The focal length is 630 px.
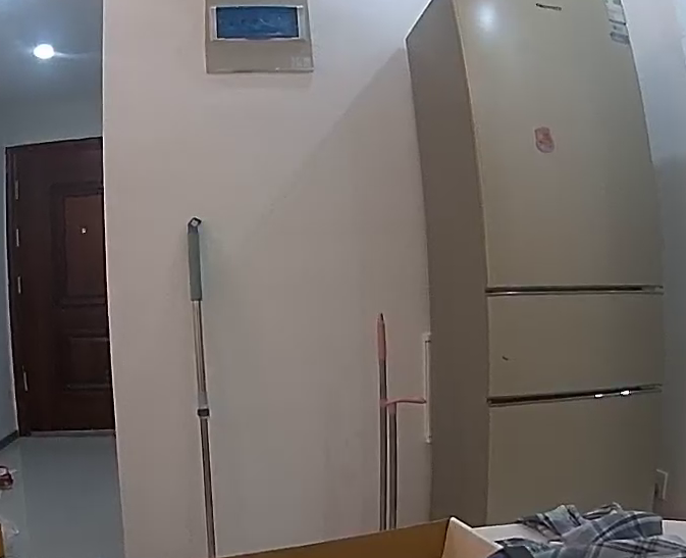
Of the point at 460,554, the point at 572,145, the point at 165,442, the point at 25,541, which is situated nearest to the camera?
the point at 460,554

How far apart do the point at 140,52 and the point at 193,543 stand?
1506 mm

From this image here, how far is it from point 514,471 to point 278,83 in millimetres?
1268

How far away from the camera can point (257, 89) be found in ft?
5.977

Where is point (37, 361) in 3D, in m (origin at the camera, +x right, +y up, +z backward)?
(-2.174, -0.560, -4.068)

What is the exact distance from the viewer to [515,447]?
1404mm

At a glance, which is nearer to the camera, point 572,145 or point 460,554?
point 460,554

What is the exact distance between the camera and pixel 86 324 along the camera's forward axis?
13.552 feet

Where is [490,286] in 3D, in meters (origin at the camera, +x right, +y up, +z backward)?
(0.338, -0.010, -1.404)

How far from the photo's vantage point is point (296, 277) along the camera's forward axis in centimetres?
180.8

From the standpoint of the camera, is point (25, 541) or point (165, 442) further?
point (25, 541)

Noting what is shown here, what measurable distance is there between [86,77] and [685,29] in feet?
11.406

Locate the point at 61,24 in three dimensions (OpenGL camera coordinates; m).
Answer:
(-1.411, 1.408, -2.906)

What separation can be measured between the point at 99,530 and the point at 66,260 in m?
2.402

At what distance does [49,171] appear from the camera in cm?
415.3

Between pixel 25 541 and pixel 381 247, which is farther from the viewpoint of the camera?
pixel 25 541

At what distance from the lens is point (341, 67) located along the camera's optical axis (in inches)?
73.49

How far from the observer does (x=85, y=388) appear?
13.465 ft

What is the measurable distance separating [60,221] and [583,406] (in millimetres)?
3819

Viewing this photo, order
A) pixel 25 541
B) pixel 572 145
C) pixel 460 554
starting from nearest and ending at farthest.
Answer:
pixel 460 554 < pixel 572 145 < pixel 25 541

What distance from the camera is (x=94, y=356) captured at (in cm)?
412.6

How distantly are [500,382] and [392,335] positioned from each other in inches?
19.53

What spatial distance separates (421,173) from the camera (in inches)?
73.80
